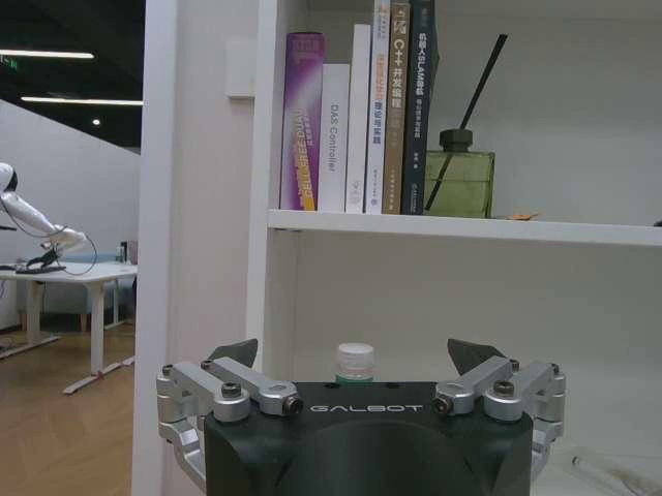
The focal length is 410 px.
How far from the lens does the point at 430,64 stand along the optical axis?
44.4 centimetres

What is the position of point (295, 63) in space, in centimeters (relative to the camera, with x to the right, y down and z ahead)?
(-4.0, -21.2, 45.3)

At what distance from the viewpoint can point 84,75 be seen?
554.5cm

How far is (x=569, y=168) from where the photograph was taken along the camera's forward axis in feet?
2.020

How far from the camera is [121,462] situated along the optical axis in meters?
1.805

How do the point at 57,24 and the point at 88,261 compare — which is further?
the point at 57,24

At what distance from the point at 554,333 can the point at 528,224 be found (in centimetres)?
32.1

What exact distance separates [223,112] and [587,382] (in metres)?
0.708

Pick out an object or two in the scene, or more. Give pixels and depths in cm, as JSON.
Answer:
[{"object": "green diffuser bottle", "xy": [457, 181], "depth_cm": 50.1}]

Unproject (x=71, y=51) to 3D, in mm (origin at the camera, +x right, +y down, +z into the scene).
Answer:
(-3278, -2575, 5141)

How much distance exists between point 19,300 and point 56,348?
77.0 centimetres

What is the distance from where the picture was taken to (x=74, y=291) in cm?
367.9

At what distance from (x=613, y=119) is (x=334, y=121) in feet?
1.488

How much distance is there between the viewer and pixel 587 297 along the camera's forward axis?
0.624 metres

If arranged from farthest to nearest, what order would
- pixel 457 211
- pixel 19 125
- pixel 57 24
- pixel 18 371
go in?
pixel 57 24 → pixel 19 125 → pixel 18 371 → pixel 457 211

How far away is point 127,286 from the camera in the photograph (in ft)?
14.081

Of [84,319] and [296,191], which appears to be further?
[84,319]

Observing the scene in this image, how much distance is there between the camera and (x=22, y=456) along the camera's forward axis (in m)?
1.819
